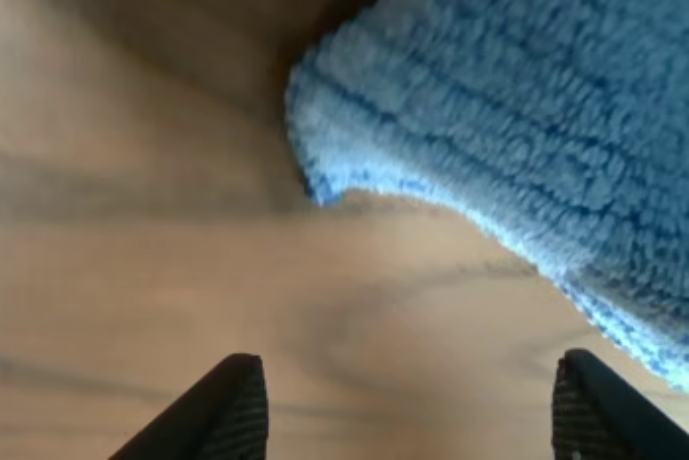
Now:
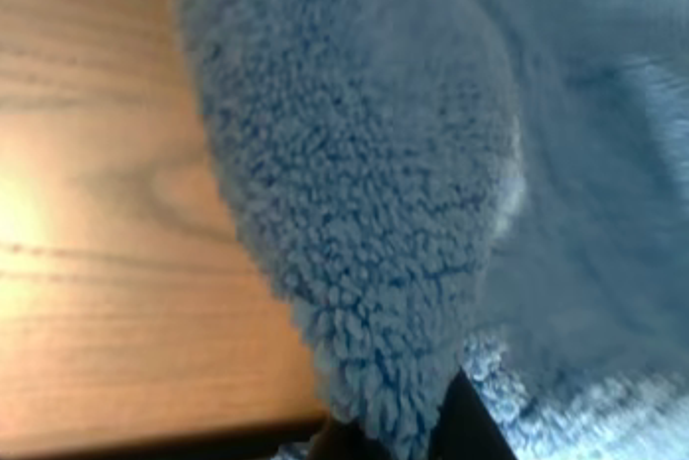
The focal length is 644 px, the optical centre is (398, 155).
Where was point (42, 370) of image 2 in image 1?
out of view
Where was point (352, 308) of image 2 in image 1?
moved
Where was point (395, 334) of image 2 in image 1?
moved
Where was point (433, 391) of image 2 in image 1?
on the gripper
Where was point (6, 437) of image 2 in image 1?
out of view
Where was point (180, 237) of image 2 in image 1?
out of view
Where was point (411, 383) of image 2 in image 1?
on the gripper
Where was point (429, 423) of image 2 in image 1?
on the gripper
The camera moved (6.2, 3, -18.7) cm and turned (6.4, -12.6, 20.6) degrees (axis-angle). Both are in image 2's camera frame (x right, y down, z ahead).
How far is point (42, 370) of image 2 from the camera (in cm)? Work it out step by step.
In image 1: out of view, so can't triangulate
Depth by eye ≈ 29.7 cm
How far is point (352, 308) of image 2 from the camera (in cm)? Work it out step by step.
In image 1: it moved, so can't triangulate
Depth by eye ≈ 7.9 cm
